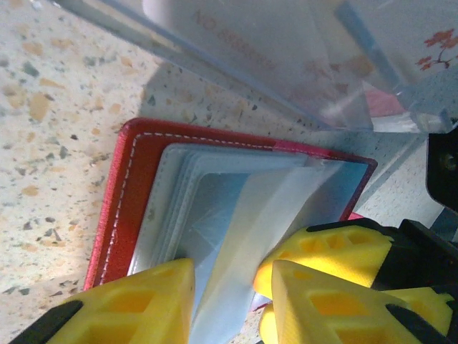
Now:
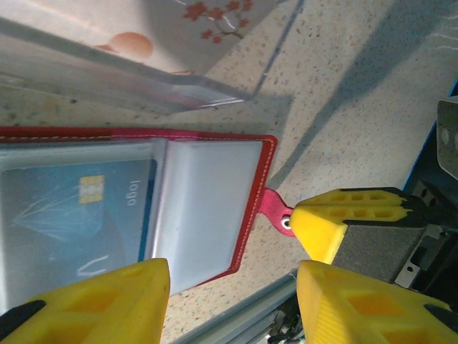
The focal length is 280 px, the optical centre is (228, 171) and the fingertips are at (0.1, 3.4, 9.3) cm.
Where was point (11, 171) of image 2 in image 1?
[210, 175]
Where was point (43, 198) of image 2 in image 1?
[219, 204]
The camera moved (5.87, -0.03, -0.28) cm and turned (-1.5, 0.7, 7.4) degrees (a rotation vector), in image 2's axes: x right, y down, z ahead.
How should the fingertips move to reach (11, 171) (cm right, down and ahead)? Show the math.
Match in image 1: (210, 175)
Lens distortion: small
Without the rotation = (210, 175) rotated by (1.5, -0.7, -7.4) degrees = (207, 170)
Disparity in x = 207 - 11 = 196 px
Pixels from centre = 207 - 228 = -21 px
Depth = (focal length * move right - pixels from centre * move ahead) / disparity = (280 * 5.87 - (-21) * (-0.28)) / 196 = (1643.6 - 5.88) / 196 = 1637.72 / 196 = 8.4 cm
Right of the camera ≈ -6.7 cm
Down from the camera ≈ 0.0 cm
Offset = (right, down, depth) - fingertips = (-6.7, 0.0, 8.4) - (0.1, 3.4, 9.3) = (-6.8, -3.4, -0.9) cm
Between the fingers? no
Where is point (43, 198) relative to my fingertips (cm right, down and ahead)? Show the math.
Match in image 1: (219, 204)
Lens distortion: small
Without the rotation = (219, 204) rotated by (1.5, -0.7, -7.4) degrees = (219, 198)
Disparity in x = 219 - 43 = 176 px
Pixels from centre = 219 - 228 = -9 px
Depth = (focal length * move right - pixels from centre * move ahead) / disparity = (280 * 5.87 - (-9) * (-0.28)) / 176 = (1643.6 - 2.52) / 176 = 1641.08 / 176 = 9.3 cm
Right of the camera = (x - centre x) * depth / focal length = (43 - 228) * 9.3 / 280 = -6.1 cm
Down from the camera = (y - centre y) * depth / focal length = (198 - 171) * 9.3 / 280 = 0.9 cm
Offset = (right, down, depth) - fingertips = (-6.1, 0.9, 9.3) - (0.1, 3.4, 9.3) = (-6.2, -2.5, 0.0) cm
Between the fingers? no
